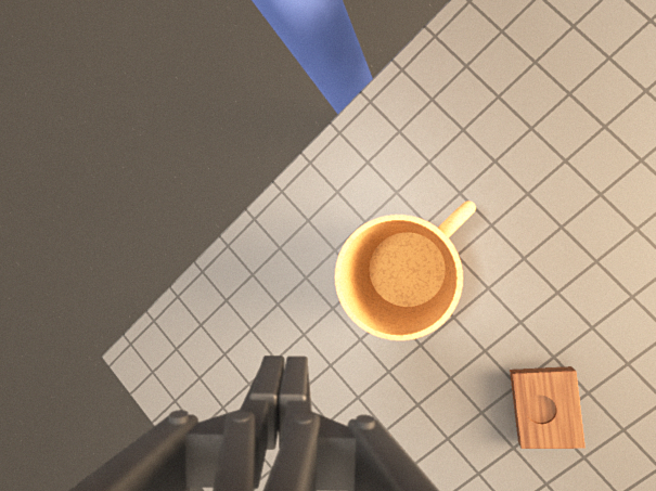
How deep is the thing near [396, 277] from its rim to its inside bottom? 10.4 centimetres.
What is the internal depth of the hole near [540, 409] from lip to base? 0.3 centimetres.
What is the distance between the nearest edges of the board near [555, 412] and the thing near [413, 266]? 8.1 centimetres.
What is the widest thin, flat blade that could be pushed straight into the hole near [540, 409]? 2.3 centimetres.
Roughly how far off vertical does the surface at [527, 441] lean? 90 deg.
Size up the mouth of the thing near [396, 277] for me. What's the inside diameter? 7.6 centimetres.
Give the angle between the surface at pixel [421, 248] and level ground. 0 deg.
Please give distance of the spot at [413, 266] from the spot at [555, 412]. 16.0 centimetres.
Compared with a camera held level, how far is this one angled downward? 77 deg.
